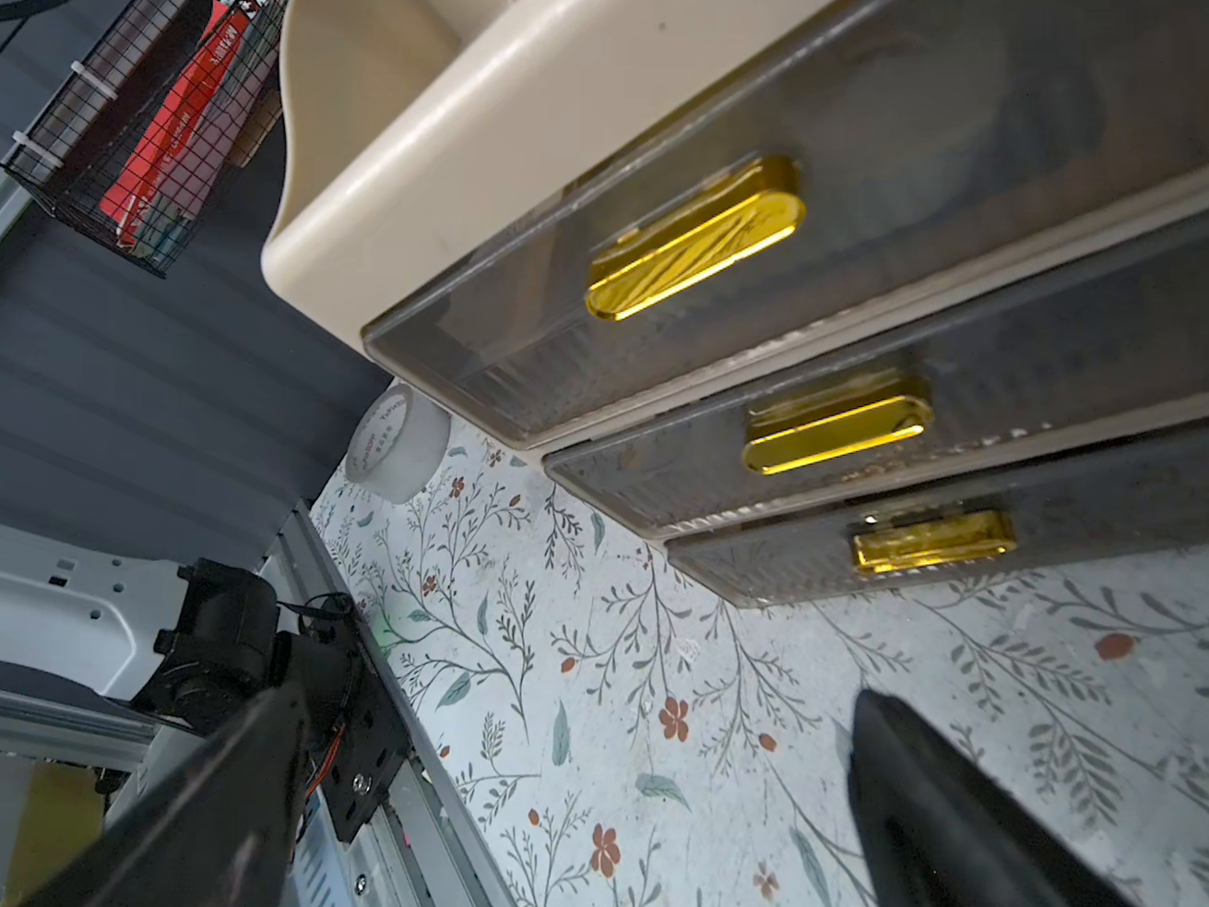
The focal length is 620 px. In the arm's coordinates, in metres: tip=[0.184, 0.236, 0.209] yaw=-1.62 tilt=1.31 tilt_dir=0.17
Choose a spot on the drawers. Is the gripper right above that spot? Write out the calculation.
Drawers: pixel (971, 149)
Spot straight below the gripper: (965, 890)
Gap right in the image ≈ 0.084 m
Gap up in the image ≈ 0.075 m
Image right, in the arm's axes = (cos(yaw), sin(yaw)) = (cos(-1.62), sin(-1.62)) = (-0.049, -0.999)
Image up, in the arm's axes = (-sin(yaw), cos(yaw)) = (0.999, -0.049)
Move = gap right · image right + gap up · image up = 0.084 · (-0.049, -0.999) + 0.075 · (0.999, -0.049) = (0.071, -0.088) m
Target = tip + move = (0.184, 0.236) + (0.071, -0.088) = (0.255, 0.148) m
Distance to move = √(0.071² + (-0.088)²) = 0.113 m
Lined up (within 0.02 m)? 0.113 ≥ 0.02, so no
